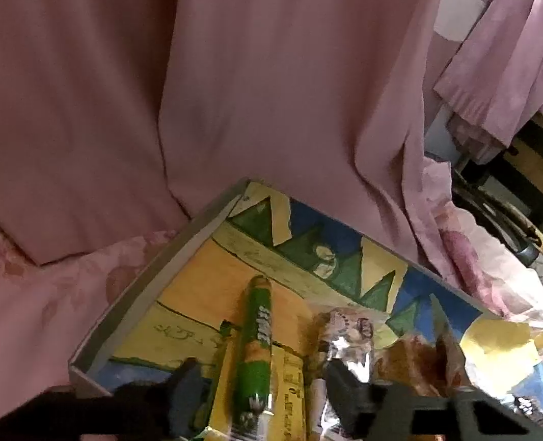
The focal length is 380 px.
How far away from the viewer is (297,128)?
0.403 meters

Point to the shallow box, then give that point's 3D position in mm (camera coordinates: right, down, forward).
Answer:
(139, 299), at (-76, 44, 205)

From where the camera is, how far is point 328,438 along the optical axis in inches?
6.38

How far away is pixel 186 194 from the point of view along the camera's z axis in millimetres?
367

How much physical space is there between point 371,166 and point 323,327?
255mm

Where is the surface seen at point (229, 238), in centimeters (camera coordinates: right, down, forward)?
(-3.5, 1.5, 31.7)

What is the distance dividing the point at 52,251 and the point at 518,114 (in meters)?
0.734

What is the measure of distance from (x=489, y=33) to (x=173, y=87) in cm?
59.0

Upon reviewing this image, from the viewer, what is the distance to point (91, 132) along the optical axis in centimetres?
29.6

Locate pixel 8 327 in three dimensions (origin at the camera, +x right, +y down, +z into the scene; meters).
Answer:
(-0.140, 0.051, 0.159)

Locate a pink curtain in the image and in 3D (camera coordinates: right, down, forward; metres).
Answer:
(159,75), at (-0.099, -0.134, 0.314)

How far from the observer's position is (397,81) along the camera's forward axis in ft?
1.190

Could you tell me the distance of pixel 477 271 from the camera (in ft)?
1.275

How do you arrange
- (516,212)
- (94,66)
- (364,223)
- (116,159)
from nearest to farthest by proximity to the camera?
(94,66) < (116,159) < (364,223) < (516,212)

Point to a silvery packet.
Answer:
[345, 355]

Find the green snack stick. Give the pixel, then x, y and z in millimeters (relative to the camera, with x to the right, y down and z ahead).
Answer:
(256, 347), at (-7, 63, 182)

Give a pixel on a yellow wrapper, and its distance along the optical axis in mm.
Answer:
[287,431], 154 mm

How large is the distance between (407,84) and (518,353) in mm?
306

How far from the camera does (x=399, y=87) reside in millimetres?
368

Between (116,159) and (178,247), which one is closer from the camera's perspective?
(178,247)

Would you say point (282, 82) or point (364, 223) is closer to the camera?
point (282, 82)

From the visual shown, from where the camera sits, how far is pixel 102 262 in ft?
0.753
